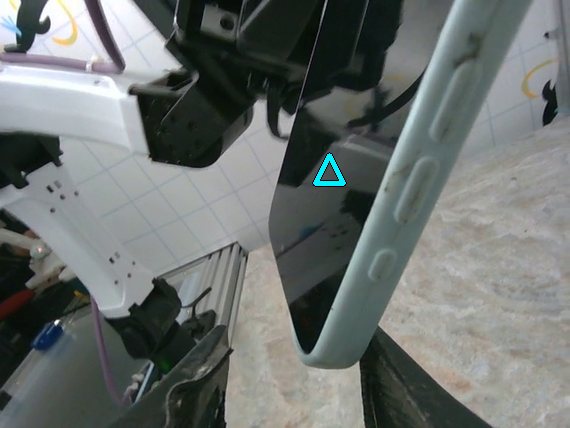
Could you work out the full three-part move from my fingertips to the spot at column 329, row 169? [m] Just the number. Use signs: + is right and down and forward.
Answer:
(0.01, -0.05, 0.01)
